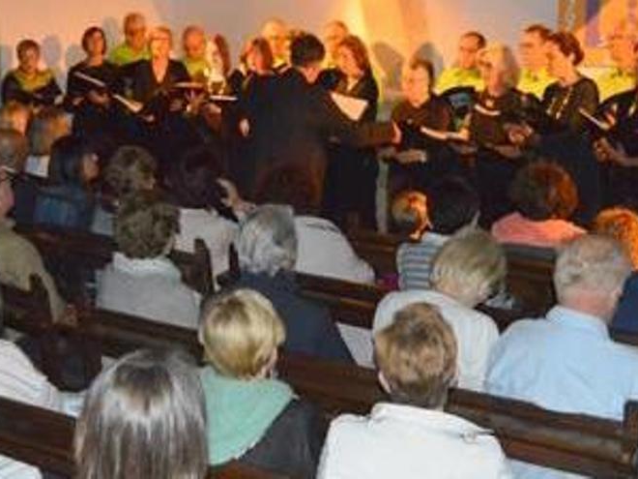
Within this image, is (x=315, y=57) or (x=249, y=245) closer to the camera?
(x=249, y=245)

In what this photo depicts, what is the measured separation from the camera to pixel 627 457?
216 inches

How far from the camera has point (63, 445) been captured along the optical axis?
556 centimetres

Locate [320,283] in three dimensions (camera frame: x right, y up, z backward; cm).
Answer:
(1, -16, -856)

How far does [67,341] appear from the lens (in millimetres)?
7480

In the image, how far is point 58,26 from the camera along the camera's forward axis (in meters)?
19.1

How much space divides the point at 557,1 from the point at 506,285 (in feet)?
30.1

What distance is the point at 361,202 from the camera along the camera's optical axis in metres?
16.8

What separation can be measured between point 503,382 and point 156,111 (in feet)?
36.6

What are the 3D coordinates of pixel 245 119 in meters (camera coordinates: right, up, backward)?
(-0.49, 0.80, -15.31)

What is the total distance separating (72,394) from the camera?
693cm

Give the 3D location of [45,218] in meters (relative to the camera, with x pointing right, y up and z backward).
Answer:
(-1.30, 0.10, -10.89)

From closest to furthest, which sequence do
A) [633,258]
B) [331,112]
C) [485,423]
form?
1. [485,423]
2. [633,258]
3. [331,112]

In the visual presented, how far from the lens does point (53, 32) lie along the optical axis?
62.4 feet

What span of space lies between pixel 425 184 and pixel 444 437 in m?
10.5

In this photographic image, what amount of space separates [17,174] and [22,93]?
6248 mm

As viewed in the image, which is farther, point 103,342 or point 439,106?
point 439,106

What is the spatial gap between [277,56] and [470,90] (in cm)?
228

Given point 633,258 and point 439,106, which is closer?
point 633,258

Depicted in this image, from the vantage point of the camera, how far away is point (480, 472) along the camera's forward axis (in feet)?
16.1

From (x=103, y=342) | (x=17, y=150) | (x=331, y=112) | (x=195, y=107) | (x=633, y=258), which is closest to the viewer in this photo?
(x=103, y=342)

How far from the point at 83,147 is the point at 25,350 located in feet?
8.41

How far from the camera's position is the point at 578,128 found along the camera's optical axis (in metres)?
14.6
